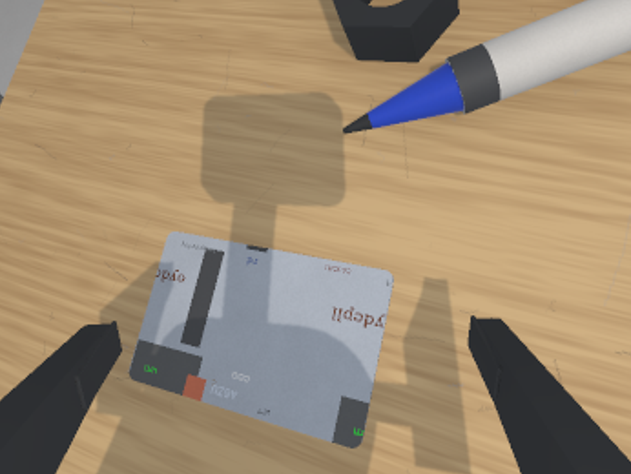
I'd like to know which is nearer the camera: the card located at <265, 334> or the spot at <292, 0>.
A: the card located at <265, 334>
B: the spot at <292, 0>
A
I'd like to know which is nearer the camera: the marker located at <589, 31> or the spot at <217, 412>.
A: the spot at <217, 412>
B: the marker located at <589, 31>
B
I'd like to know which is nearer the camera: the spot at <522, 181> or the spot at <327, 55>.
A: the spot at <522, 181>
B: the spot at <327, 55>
A
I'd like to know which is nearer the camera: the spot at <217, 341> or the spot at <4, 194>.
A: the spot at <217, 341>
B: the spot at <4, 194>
A
